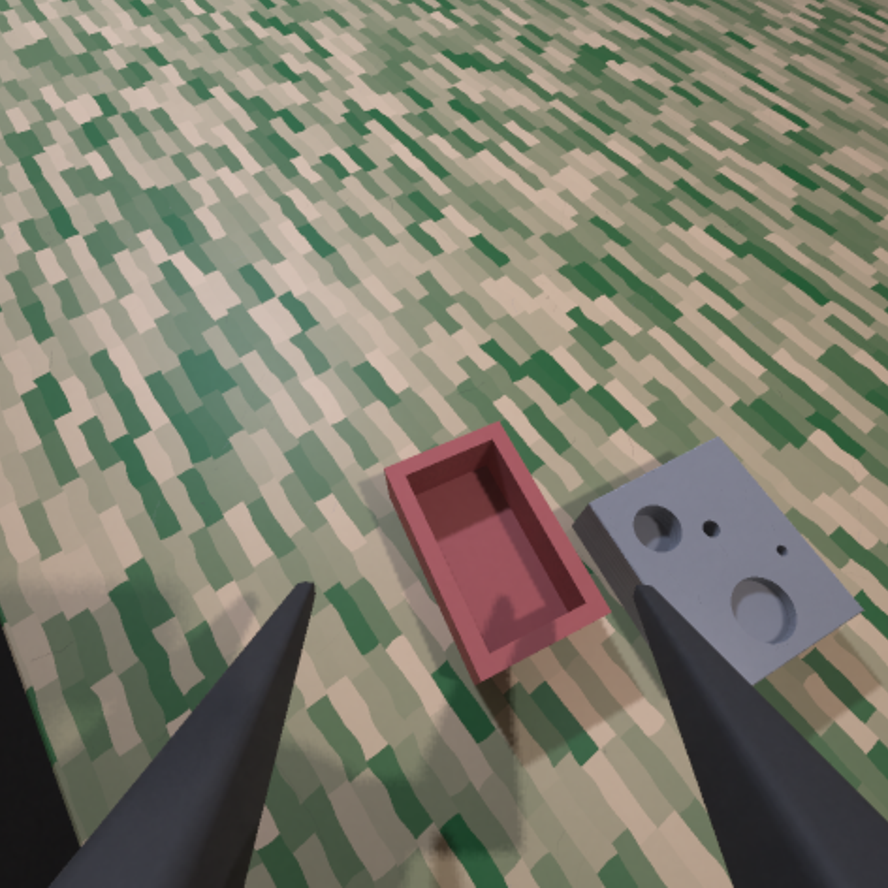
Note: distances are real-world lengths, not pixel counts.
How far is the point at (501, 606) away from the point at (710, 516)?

around 9.3 centimeters

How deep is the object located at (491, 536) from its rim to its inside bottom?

around 2.7 centimeters

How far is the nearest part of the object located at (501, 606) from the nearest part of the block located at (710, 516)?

around 1.7 centimeters

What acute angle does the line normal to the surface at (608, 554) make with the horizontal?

around 0°

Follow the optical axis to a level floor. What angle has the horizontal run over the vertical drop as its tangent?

around 27°

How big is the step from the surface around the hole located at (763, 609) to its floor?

around 0.6 centimeters

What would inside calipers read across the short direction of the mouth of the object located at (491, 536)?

around 4.0 centimeters

